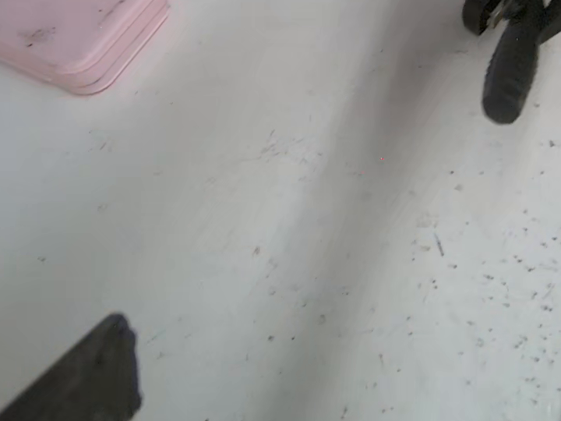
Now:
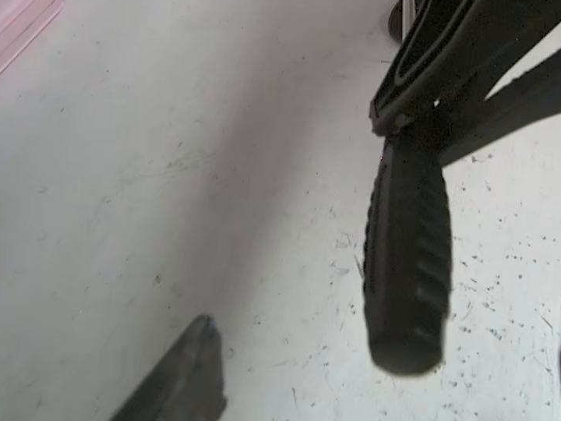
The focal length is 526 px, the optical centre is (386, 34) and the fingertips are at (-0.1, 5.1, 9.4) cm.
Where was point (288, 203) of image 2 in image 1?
[371, 185]
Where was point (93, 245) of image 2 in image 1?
[201, 220]
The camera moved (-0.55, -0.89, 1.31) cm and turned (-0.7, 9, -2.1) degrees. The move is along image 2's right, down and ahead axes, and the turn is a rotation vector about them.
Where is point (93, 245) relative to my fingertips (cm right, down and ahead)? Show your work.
Match in image 1: (201, 220)
Lens distortion: small
With the camera's turn undone = (201, 220) rotated by (0.7, -9, 2.1) degrees = (96, 217)
Disparity in y = 217 - 245 = -28 px
Pixels from centre = 217 - 34 = 183 px
Depth = (focal length * move down - pixels from centre * move ahead) / disparity = (526 * (-0.89) - 183 * 1.31) / (-28) = (-468.14 - 239.73) / (-28) = -707.87 / (-28) = 25.3 cm
Right of the camera: about -14.1 cm
Down from the camera: about 9.5 cm
Offset = (right, down, depth) - fingertips = (-14.1, 9.5, 25.3) - (-0.1, 5.1, 9.4) = (-14.0, 4.4, 15.9) cm
Between the fingers? no
